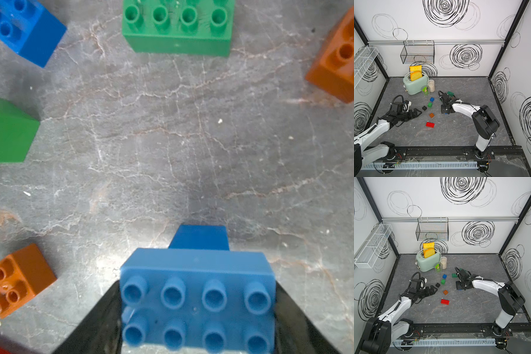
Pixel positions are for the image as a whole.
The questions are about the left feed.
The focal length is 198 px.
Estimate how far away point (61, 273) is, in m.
0.150
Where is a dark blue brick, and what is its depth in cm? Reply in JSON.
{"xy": [198, 237], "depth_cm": 12.2}
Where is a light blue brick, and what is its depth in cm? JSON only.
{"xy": [198, 300], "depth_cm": 8.1}
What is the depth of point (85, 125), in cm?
14.1
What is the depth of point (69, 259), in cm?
14.8
